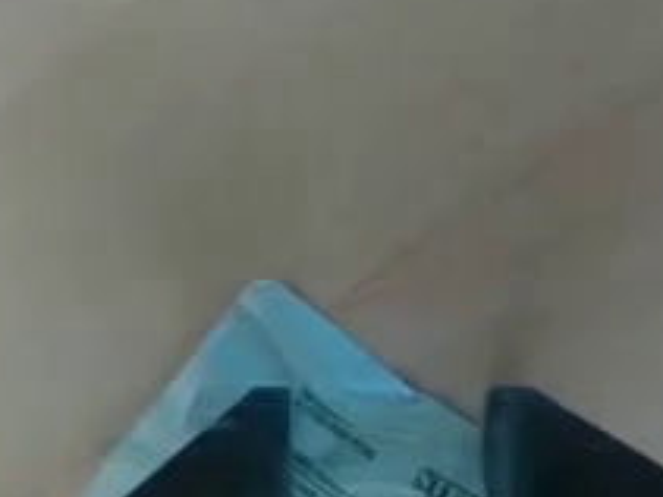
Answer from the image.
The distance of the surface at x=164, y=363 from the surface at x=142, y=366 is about 0.3 cm.
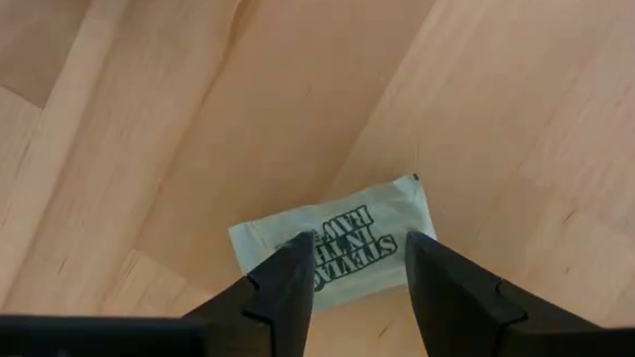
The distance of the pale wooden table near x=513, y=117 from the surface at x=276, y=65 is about 7.6 cm.
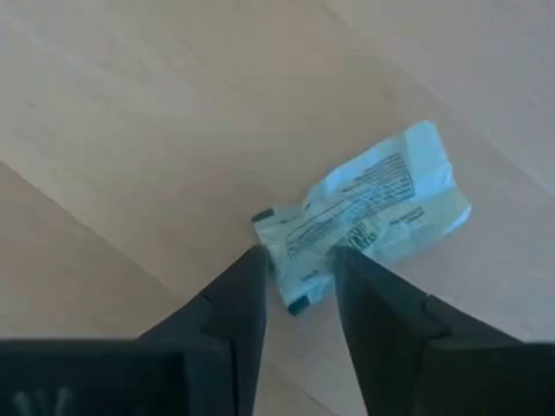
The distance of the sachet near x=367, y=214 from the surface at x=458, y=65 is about 5.2 cm.
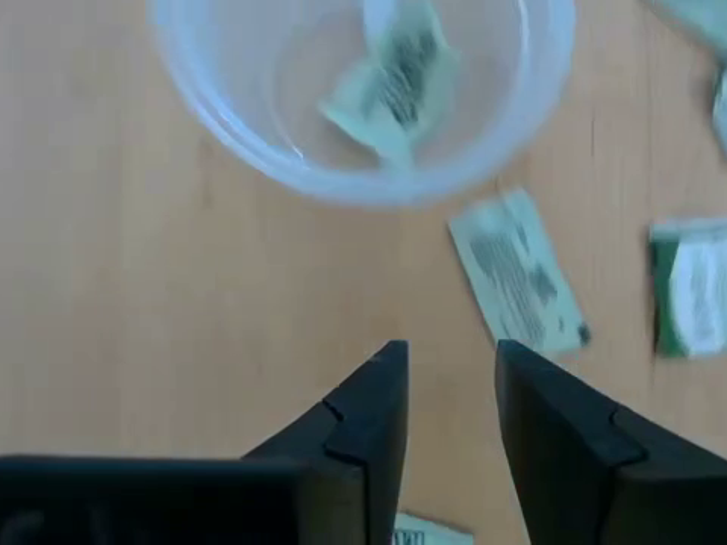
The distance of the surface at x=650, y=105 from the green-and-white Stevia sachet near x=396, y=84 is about 9.9 cm.
